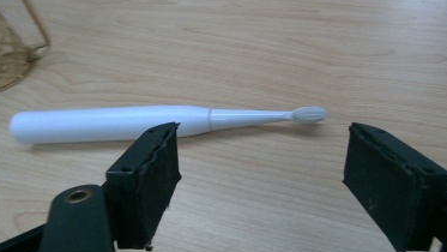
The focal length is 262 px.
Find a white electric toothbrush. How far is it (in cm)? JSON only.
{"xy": [112, 123], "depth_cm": 18.9}
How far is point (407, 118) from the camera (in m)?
0.191
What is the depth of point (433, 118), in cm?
18.9
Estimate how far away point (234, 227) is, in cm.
15.4
